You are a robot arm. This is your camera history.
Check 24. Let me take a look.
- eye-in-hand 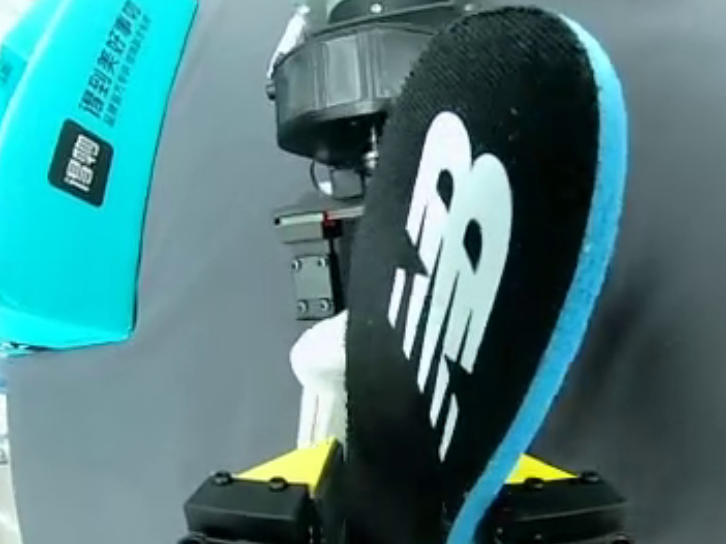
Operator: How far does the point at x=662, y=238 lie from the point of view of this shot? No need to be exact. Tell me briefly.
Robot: Roughly 8in from the viewpoint.
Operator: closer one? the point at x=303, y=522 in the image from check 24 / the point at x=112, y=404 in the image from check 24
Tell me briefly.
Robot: Pretty sure it's the point at x=303, y=522 in the image from check 24.
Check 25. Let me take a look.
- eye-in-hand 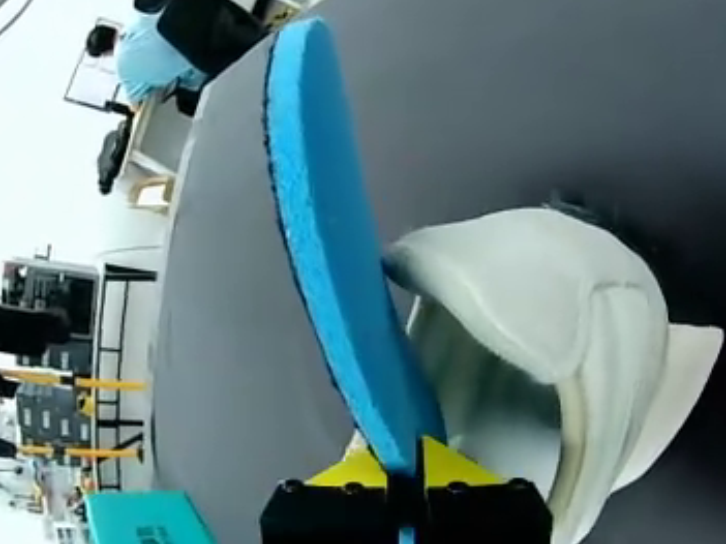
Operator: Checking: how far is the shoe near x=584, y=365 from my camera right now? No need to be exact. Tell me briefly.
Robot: The depth is 3in.
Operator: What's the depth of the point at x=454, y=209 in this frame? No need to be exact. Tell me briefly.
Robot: Roughly 10in.
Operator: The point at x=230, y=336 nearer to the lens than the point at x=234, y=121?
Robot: Yep.
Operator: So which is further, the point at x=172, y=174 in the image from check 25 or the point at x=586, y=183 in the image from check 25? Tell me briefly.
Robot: The point at x=172, y=174 in the image from check 25 is the more distant one.
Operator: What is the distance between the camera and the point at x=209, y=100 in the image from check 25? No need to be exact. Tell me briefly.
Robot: 29in.
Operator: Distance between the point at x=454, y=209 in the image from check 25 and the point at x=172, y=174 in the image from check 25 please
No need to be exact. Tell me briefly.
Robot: Estimated: 94in.
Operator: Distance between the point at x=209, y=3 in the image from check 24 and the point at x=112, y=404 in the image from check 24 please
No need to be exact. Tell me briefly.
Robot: 17in
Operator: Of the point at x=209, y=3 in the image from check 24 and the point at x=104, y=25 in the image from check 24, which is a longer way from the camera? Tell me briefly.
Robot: The point at x=209, y=3 in the image from check 24 is deeper.
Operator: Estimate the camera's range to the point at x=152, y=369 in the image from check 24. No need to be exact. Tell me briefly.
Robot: I'd say 12in.
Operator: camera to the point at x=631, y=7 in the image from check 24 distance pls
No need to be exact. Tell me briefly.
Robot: Roughly 9in.
